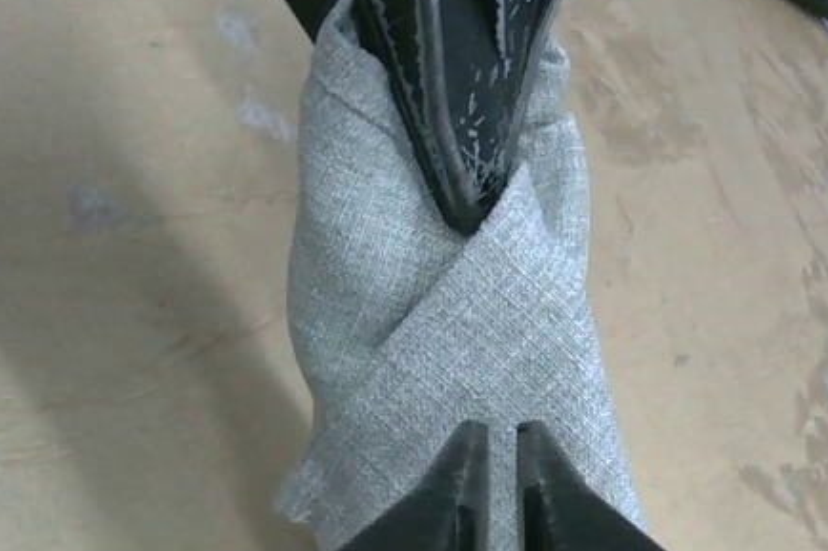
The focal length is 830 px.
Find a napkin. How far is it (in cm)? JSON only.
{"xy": [449, 359], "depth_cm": 16.9}
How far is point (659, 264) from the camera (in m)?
0.374
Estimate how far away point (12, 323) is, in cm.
21.4
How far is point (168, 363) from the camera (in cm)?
23.3
